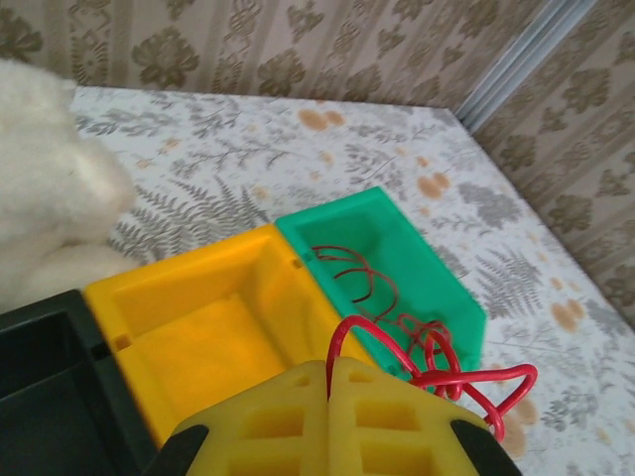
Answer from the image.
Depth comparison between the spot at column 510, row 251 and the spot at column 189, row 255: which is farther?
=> the spot at column 510, row 251
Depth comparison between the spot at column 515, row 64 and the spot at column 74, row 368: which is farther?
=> the spot at column 515, row 64
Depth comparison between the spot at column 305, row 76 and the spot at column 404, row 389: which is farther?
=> the spot at column 305, row 76
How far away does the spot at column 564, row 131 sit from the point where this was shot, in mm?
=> Approximately 632 millimetres.
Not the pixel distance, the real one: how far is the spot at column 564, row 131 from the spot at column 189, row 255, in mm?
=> They're about 658 millimetres apart.
